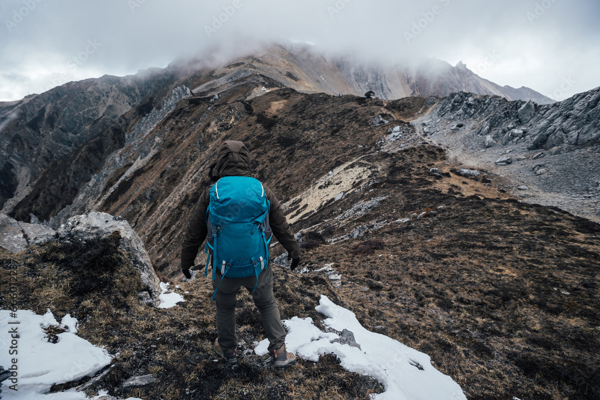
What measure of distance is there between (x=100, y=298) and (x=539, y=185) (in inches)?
1131

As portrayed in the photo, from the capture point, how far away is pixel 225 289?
3.52m

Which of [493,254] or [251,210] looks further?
[493,254]

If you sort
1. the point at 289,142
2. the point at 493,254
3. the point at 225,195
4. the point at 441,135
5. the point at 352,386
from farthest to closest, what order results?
the point at 289,142, the point at 441,135, the point at 493,254, the point at 352,386, the point at 225,195

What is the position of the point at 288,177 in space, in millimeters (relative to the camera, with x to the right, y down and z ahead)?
(-1719, -3531, 36750)

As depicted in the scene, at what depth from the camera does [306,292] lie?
7133mm

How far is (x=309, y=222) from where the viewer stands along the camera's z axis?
23281mm

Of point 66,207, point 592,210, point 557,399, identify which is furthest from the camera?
point 66,207

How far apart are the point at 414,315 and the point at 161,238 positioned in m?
39.9

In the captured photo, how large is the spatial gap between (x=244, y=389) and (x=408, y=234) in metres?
13.4

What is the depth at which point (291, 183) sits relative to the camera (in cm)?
3497

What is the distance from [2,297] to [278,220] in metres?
4.62

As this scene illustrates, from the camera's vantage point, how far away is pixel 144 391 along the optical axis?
3238 millimetres

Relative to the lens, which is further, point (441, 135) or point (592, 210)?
point (441, 135)

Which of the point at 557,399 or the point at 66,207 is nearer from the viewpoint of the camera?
the point at 557,399

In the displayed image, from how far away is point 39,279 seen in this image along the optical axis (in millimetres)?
4398

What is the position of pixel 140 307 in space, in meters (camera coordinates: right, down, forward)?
(-3.51, 2.37, 5.20)

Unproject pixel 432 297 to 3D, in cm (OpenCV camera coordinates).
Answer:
(480, 351, 856)

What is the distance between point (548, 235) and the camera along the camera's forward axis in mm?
11836

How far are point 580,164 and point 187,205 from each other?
48165mm

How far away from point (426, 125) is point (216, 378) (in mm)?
44339

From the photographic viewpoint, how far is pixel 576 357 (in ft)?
18.4

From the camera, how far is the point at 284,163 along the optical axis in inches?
1619
